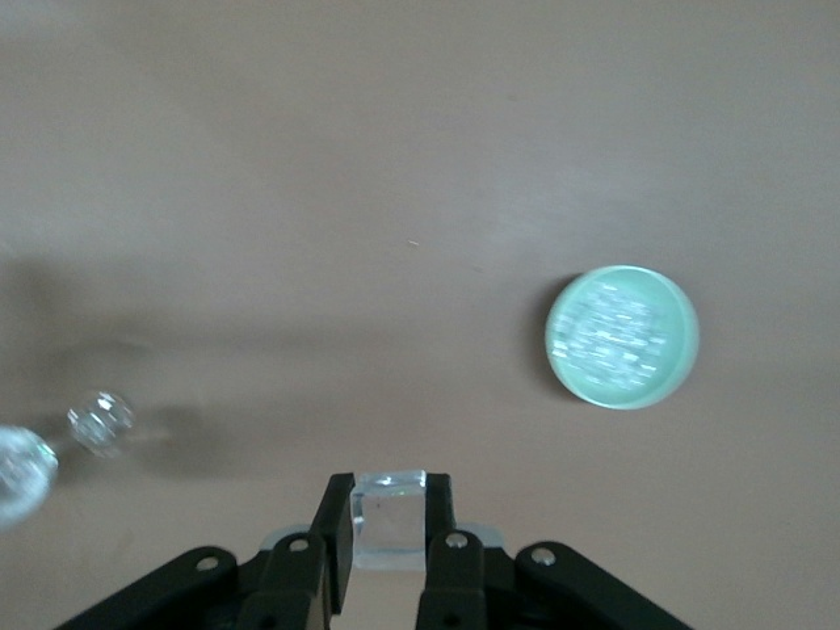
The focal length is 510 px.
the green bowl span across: 144 millimeters
